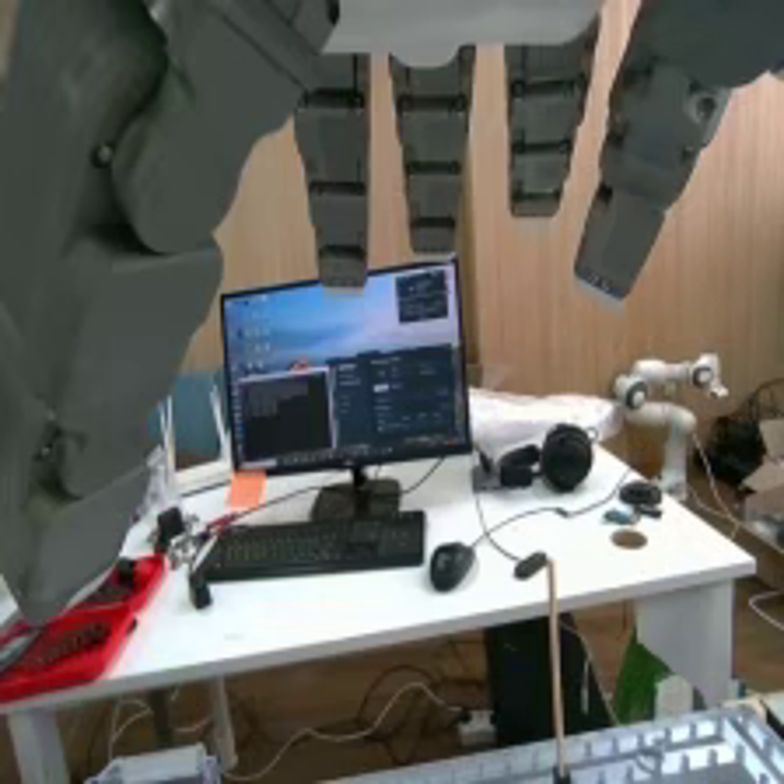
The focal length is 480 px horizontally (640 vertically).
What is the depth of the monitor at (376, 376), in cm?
109.7
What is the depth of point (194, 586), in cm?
84.6
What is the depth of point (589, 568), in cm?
79.6
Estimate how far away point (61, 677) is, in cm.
69.9
